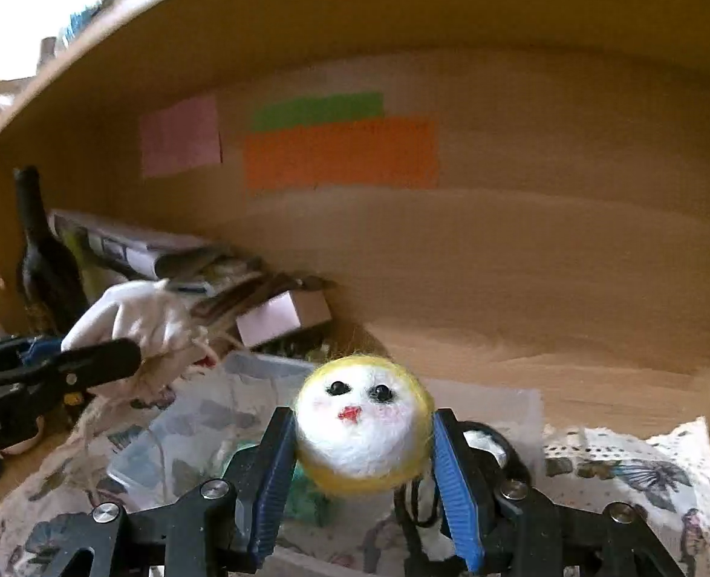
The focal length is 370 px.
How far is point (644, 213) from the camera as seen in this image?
25.0 centimetres

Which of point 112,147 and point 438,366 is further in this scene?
point 112,147

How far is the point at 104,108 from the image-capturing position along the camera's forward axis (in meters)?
0.322

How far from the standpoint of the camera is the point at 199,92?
0.360 meters

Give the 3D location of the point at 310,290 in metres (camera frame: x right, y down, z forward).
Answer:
(-0.044, 0.002, 0.373)

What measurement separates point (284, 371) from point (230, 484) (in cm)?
23.6

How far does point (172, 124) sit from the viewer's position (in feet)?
1.290

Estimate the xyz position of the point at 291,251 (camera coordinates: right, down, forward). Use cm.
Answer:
(-6.8, -4.0, 39.9)

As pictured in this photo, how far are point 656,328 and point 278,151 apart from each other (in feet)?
1.369

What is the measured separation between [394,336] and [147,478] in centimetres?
27.4

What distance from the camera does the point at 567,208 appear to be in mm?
281

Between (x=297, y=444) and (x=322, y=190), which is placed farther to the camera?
(x=322, y=190)

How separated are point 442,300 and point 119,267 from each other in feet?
1.060

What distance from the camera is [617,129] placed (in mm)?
237

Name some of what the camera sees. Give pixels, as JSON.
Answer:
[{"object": "butterfly-print lace tablecloth", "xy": [638, 484]}]

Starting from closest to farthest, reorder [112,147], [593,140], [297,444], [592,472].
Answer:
[297,444], [592,472], [593,140], [112,147]

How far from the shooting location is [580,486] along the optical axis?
21.6 cm

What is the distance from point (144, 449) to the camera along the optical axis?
0.680ft
